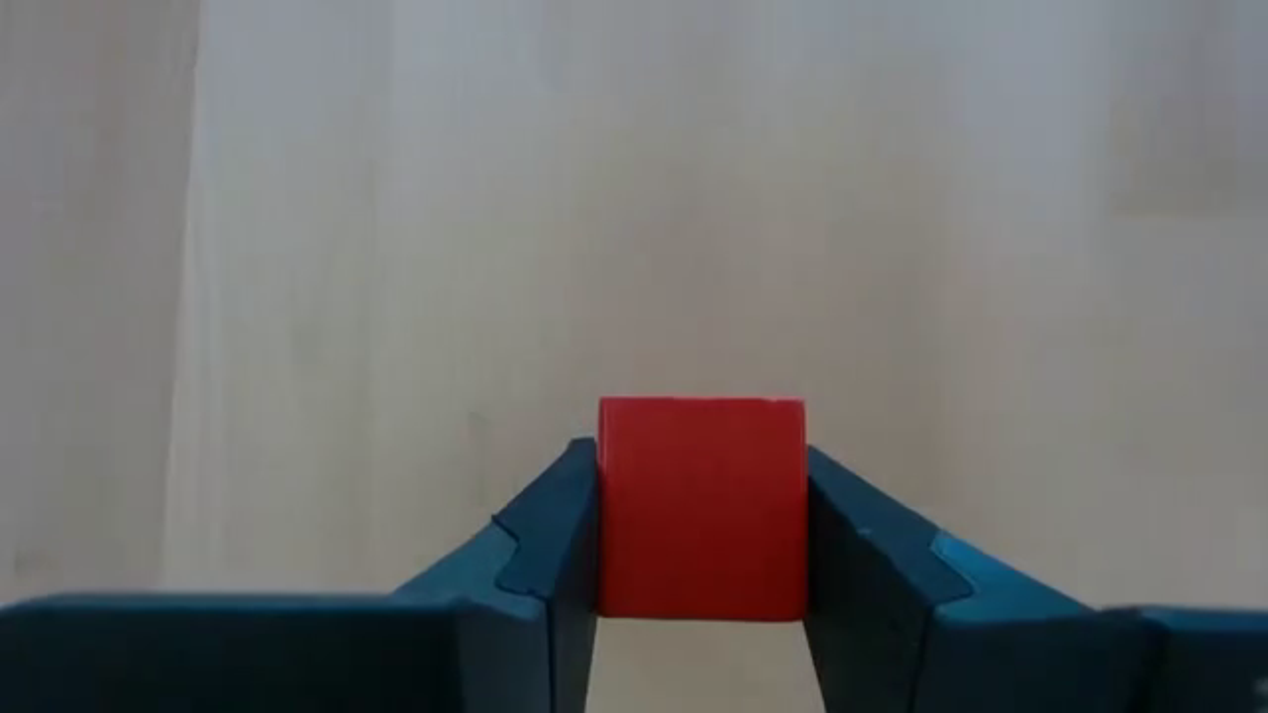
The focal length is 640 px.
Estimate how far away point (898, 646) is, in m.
0.07
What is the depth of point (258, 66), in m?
0.17
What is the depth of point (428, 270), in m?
0.16
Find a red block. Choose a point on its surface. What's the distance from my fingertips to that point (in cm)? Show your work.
Where the fingertips would meet: pixel (699, 475), depth ≈ 11.0 cm
Red block: pixel (702, 456), depth ≈ 8.7 cm
Forward = object depth − fingertip depth = 8.7 − 11.0 = -2.3 cm
Right of the fingertips ≈ -0.2 cm
Down from the fingertips ≈ -0.7 cm
Straight-line distance = √(forward² + right² + down²) = √((-2.3)² + (-0.2)² + (-0.7)²) = 2.4 cm
